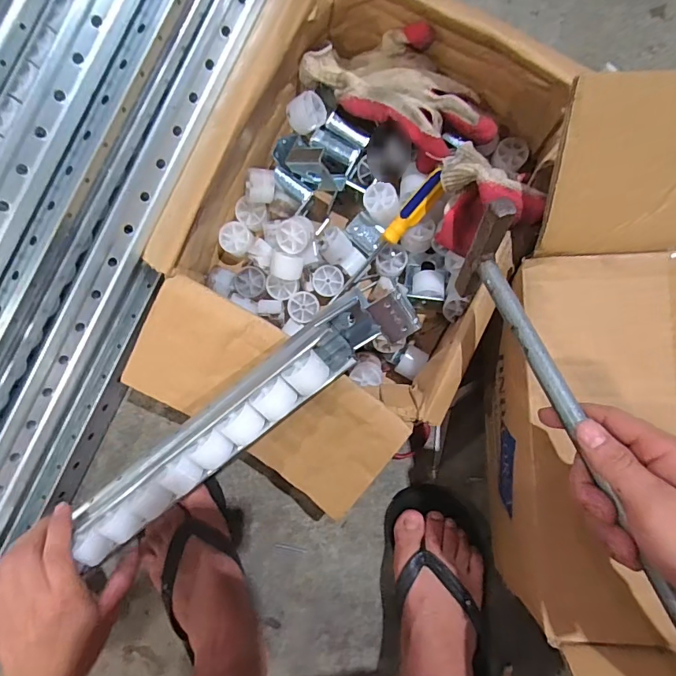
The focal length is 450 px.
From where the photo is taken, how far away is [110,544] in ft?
1.301

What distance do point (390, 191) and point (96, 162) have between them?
28.1cm

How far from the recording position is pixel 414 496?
505 millimetres

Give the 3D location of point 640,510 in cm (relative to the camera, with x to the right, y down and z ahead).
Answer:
(17.0, 9.7, 25.2)

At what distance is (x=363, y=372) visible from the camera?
0.463 m

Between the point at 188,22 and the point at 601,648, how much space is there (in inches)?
25.40

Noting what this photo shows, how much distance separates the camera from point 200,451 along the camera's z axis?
0.383 metres

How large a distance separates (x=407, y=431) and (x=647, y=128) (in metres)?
0.302

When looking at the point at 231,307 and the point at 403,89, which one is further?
the point at 403,89

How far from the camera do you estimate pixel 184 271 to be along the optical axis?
0.423 m

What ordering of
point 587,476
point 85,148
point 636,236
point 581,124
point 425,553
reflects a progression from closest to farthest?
1. point 587,476
2. point 581,124
3. point 636,236
4. point 85,148
5. point 425,553

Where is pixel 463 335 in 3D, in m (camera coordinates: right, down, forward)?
(0.110, -0.002, 0.394)

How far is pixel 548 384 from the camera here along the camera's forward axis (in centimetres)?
31.2

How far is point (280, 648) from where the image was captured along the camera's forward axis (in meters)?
0.513

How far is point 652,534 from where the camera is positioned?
0.248 m

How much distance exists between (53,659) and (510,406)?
434mm

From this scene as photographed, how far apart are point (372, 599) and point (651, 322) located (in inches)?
15.95

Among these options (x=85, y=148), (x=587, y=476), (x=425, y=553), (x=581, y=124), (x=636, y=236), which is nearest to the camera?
(x=587, y=476)

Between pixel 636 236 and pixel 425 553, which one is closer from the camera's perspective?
pixel 636 236

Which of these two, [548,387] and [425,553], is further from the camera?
[425,553]

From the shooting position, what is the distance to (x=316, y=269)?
0.493 meters

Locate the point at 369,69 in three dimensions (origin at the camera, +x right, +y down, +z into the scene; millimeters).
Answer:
(33, -281, 470)

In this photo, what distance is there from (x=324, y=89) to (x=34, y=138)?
0.927 feet
